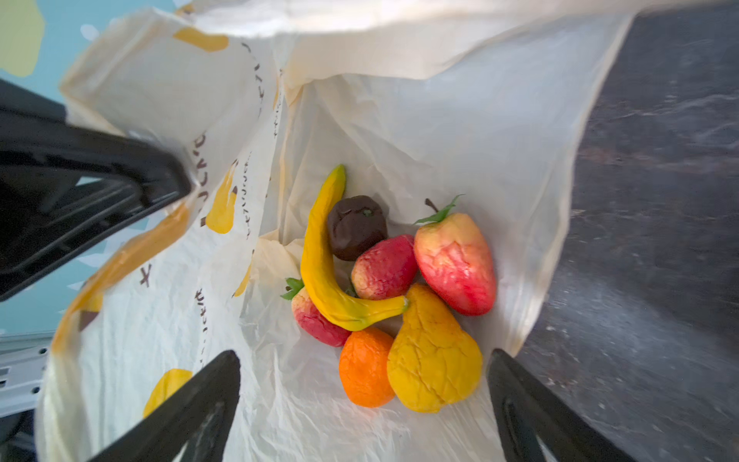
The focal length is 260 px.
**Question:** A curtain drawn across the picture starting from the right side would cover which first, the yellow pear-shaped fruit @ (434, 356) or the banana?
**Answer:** the yellow pear-shaped fruit

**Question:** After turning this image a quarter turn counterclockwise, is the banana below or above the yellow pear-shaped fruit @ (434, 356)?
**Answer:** below

